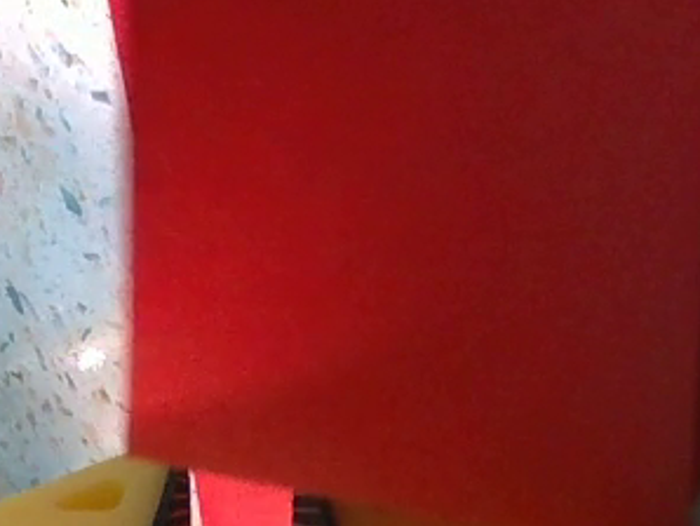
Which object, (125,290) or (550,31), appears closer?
(550,31)

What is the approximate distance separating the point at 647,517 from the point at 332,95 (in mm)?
38

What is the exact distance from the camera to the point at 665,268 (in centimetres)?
6.3

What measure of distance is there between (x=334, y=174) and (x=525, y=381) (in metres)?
0.020

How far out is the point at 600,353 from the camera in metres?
0.067

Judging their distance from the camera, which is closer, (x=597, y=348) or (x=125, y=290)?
(x=597, y=348)

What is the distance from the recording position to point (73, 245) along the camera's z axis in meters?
0.113

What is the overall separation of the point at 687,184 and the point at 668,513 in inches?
0.98

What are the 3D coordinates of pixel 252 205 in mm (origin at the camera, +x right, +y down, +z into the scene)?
(-8, -5, 74)

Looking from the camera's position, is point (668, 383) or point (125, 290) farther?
point (125, 290)

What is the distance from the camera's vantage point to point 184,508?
0.087m

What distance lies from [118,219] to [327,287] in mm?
40

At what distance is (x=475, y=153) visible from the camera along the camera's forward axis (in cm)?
6.5

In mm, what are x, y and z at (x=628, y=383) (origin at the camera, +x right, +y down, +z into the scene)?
(19, 8, 67)

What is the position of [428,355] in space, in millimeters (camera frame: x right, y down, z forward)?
(6, 7, 72)

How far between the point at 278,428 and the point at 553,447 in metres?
0.022

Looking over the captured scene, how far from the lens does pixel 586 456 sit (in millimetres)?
71

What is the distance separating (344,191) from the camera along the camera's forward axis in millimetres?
70

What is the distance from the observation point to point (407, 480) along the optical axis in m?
0.076

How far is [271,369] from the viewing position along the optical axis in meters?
0.078
